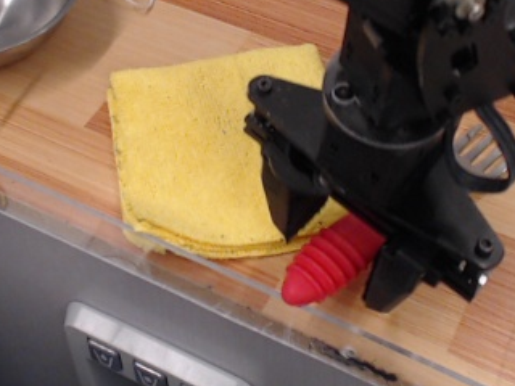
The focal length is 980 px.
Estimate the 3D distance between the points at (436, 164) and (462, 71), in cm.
7.9
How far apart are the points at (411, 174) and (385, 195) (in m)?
0.013
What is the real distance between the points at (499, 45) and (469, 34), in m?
0.016
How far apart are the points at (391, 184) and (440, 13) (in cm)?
9.5
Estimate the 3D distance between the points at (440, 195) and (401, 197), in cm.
1.3
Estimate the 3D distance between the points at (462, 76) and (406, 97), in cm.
1.9
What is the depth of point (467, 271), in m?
0.321
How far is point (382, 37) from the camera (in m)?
0.259
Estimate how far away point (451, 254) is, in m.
0.328
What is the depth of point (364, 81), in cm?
27.8
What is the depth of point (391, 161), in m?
0.294
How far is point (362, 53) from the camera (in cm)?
27.3
